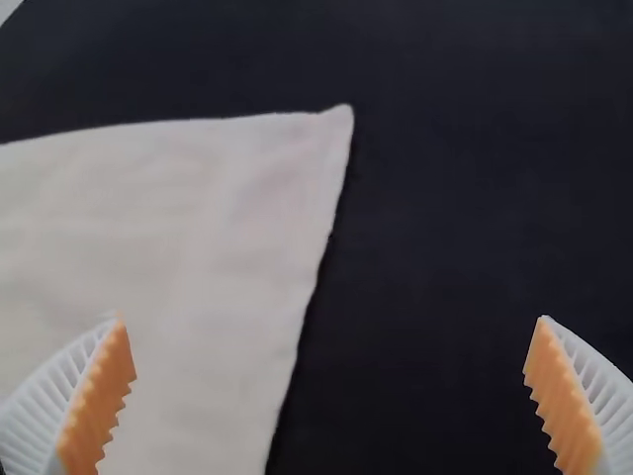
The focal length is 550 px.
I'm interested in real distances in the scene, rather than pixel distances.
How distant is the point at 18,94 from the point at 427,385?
545 millimetres

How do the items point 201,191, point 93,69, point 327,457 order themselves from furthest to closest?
1. point 93,69
2. point 201,191
3. point 327,457

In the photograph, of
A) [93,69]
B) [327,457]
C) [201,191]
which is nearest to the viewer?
[327,457]

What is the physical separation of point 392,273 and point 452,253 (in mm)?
32

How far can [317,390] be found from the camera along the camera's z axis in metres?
0.24

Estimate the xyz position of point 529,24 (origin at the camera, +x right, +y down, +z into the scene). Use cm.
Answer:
(16.4, -18.0, 37.1)

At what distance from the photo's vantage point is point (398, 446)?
220 millimetres

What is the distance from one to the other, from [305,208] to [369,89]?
0.359ft

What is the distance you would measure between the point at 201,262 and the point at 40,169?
0.21 meters

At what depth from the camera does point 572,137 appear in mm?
297

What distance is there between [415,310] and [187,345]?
0.382 feet

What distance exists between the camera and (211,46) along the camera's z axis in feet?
1.46

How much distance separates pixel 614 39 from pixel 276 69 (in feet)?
0.91

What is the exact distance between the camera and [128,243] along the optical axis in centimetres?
32.0

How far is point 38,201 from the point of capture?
36.6cm

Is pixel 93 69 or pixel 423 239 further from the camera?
pixel 93 69

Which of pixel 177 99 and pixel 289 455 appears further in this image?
pixel 177 99

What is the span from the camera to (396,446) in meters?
0.22

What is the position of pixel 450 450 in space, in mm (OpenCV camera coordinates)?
(54, 86, 213)

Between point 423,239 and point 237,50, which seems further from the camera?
point 237,50

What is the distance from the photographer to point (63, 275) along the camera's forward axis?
1.032 feet

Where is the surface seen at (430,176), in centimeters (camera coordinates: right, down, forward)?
(6.0, -4.1, 30.3)

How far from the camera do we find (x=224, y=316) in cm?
27.7
